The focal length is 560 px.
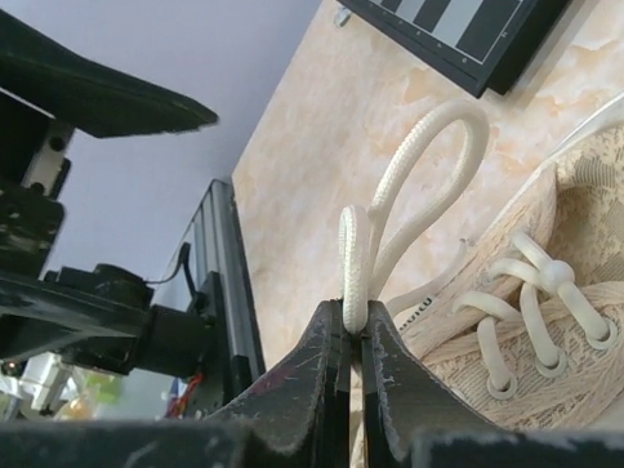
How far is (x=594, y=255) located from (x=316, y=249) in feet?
0.928

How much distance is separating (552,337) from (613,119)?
0.227 feet

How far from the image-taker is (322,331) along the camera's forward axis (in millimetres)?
115

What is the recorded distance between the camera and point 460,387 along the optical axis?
163 mm

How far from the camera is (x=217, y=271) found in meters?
0.631

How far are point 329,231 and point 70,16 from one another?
455mm

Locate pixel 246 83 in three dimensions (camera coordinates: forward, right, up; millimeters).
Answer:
(745, -83, 198)

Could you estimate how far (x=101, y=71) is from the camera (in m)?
0.174

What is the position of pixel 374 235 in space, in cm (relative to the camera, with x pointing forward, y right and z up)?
(13.4, 1.5, 0.0)

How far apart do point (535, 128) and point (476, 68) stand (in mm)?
48

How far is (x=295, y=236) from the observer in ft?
1.595

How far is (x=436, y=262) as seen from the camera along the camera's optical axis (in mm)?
298

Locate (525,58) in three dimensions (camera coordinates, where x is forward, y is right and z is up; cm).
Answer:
(27.9, 11.1, 9.1)

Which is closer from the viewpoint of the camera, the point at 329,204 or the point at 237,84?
the point at 329,204

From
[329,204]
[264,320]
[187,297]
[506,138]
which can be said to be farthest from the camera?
[187,297]

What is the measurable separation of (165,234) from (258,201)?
0.940 feet

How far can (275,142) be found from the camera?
0.628m

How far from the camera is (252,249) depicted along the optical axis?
1.892 ft

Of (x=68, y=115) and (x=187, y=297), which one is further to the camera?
(x=187, y=297)

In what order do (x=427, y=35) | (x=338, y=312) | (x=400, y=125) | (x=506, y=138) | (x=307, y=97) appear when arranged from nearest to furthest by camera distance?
(x=338, y=312), (x=506, y=138), (x=427, y=35), (x=400, y=125), (x=307, y=97)

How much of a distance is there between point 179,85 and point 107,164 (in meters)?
0.148

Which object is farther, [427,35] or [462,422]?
[427,35]

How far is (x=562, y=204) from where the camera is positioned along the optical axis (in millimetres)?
183
